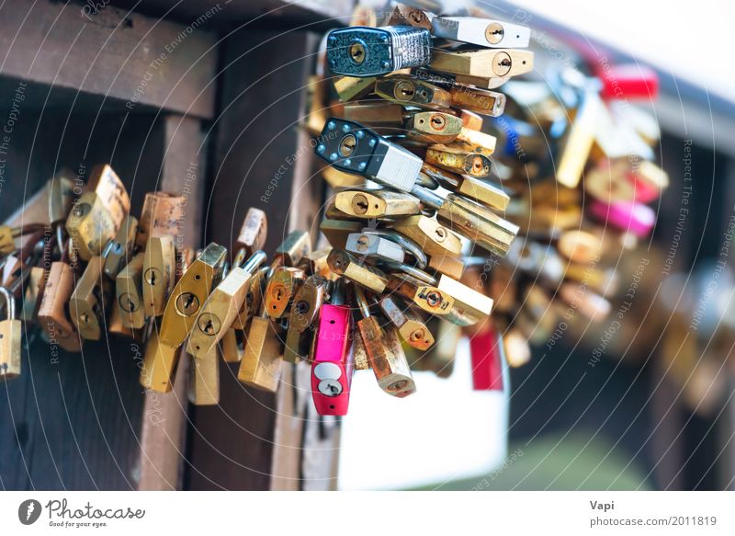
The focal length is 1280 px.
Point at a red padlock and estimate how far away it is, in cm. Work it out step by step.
Pixel: (486, 360)
Opposite edges: (484, 330), (488, 390)
Apparent size = sqrt((488 - 484)**2 + (390 - 330)**2) = 60 px
True size ~ 3.4 cm
Distance from the camera = focal length * true size / apparent size = 1280 * 3.4 / 60 = 72.5 cm
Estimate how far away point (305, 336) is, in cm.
55.4
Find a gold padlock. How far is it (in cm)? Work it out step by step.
Pixel: (191, 294)
Opposite edges: (164, 343), (219, 245)
Apparent size = sqrt((219 - 164)**2 + (343 - 245)**2) = 112 px
True size ~ 4.7 cm
Distance from the camera = focal length * true size / apparent size = 1280 * 4.7 / 112 = 53.7 cm
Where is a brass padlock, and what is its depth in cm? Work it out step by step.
Pixel: (222, 306)
Opposite edges: (192, 355), (257, 251)
Apparent size = sqrt((257 - 192)**2 + (355 - 251)**2) = 123 px
True size ~ 5.1 cm
Distance from the camera = focal length * true size / apparent size = 1280 * 5.1 / 123 = 53.1 cm
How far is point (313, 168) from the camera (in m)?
0.700
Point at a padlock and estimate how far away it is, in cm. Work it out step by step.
Pixel: (333, 356)
Opposite edges: (330, 414), (337, 280)
Apparent size = sqrt((337 - 330)**2 + (414 - 280)**2) = 134 px
True size ~ 5.6 cm
Distance from the camera = focal length * true size / apparent size = 1280 * 5.6 / 134 = 53.5 cm
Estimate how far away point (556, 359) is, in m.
1.060
